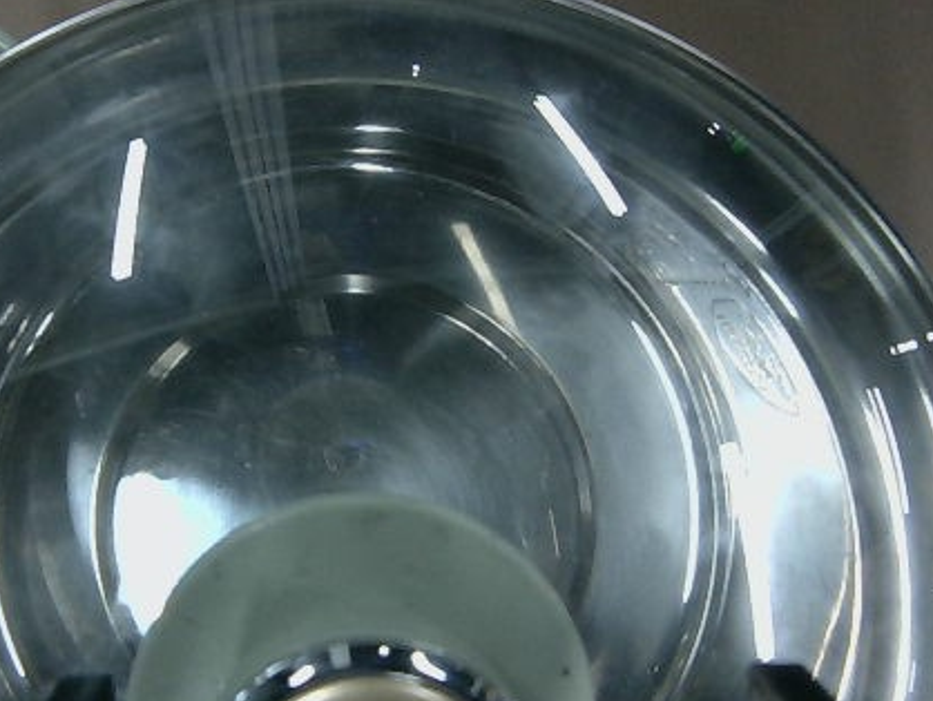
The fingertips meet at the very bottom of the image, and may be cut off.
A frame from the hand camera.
remaining gripper advance to the lid at pixel <1, 472>? Answer in centimetres. Number only.
8.4
by how far is the lid at pixel <1, 472> above or below the gripper axis in the wrist cam image
Answer in centimetres.
1.5 up
Should the hand be moved left or right to match up with the lid at pixel <1, 472>?
left
